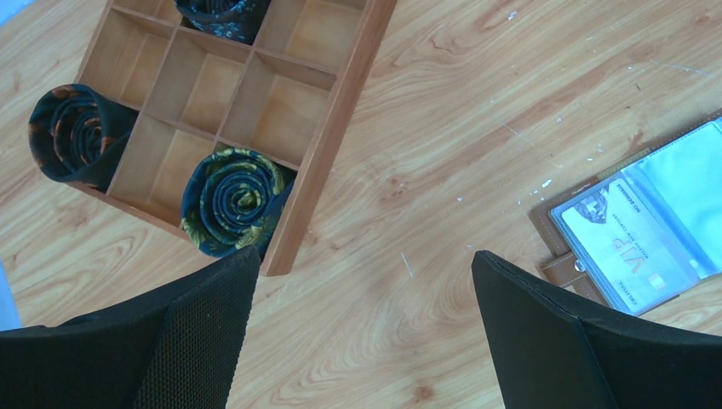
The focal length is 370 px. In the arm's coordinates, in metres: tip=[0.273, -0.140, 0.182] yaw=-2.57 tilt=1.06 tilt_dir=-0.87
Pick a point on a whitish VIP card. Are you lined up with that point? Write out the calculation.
Whitish VIP card: pixel (617, 232)
Going straight down, the gripper lands at: (411, 264)
Error right in the picture ≈ 0.154 m
Error up in the picture ≈ 0.026 m
Picture right, in the arm's axes = (cos(yaw), sin(yaw)) = (cos(-2.57), sin(-2.57)) = (-0.841, -0.541)
Picture up, in the arm's axes = (-sin(yaw), cos(yaw)) = (0.541, -0.841)
Move = error right × picture right + error up × picture up = 0.154 × (-0.841, -0.541) + 0.026 × (0.541, -0.841) = (-0.115, -0.105) m
New position = tip + move = (0.273, -0.140) + (-0.115, -0.105) = (0.158, -0.245) m
Length of the move = √((-0.115)² + (-0.105)²) = 0.156 m
Lined up (within 0.02 m)? 0.156 ≥ 0.02, so no
